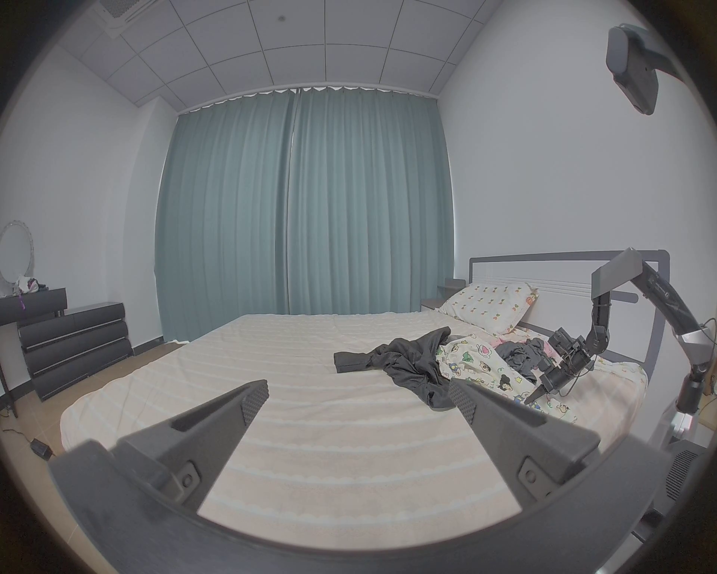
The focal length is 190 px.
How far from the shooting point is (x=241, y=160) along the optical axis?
158.9 centimetres

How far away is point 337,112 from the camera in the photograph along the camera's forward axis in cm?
164.8

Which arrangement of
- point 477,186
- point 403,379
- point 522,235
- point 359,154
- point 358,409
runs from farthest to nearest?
1. point 359,154
2. point 477,186
3. point 522,235
4. point 403,379
5. point 358,409

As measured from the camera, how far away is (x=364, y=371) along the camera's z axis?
64.8 centimetres

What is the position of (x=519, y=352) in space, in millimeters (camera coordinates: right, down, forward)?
(614, 250, 577)

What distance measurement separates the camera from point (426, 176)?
70.82 inches

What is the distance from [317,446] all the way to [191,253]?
2223mm

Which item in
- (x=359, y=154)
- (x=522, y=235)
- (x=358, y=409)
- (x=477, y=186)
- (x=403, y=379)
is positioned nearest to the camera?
(x=358, y=409)

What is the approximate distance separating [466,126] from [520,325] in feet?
5.911

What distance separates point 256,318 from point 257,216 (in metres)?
0.982

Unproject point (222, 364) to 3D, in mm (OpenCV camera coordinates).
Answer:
(-545, 314, 653)

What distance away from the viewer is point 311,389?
1.775 ft

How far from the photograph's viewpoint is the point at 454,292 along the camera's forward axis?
171.7 cm

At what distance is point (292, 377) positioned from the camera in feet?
1.996

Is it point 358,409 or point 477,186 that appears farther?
point 477,186

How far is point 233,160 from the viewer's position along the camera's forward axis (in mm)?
1578

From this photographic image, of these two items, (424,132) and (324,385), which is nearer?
(324,385)

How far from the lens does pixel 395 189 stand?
1.778 meters

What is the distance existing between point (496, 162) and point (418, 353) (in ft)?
5.087

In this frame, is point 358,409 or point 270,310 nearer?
point 358,409

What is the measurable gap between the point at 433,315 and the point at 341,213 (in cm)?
120.3

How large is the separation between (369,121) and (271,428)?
251.4cm

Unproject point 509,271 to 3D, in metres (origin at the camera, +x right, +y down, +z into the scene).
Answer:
(1.042, -0.104, 1.118)
